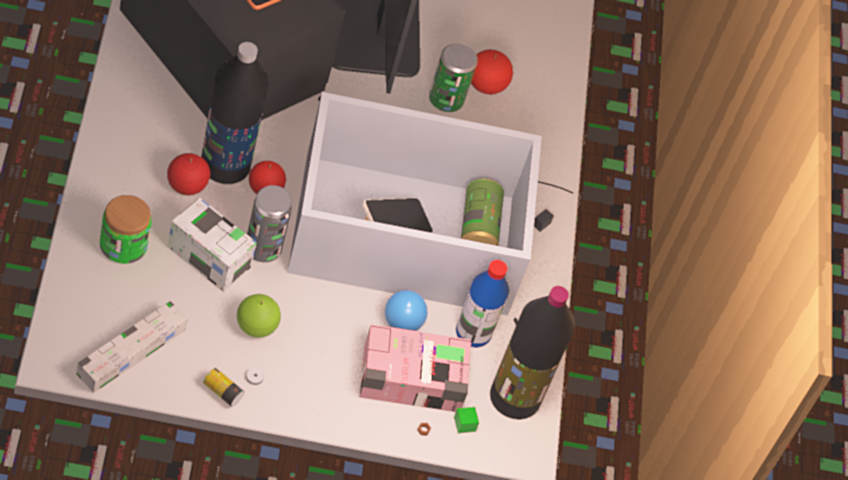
**Question:** Quick one: depth of the point at (380, 407)? No need to be exact. Don't use digits.
**Answer:** three hundred sixty-eight centimetres

**Question:** Please report the distance between the lens and the block at (543, 220). No need to be exact. Don't use digits.
**Answer:** three hundred ninety-three centimetres

**Question:** Not the pixel distance, the real one: how far is the point at (361, 263) from the box at (131, 346)? No need to be exact. Don't use digits.
**Answer:** forty-one centimetres

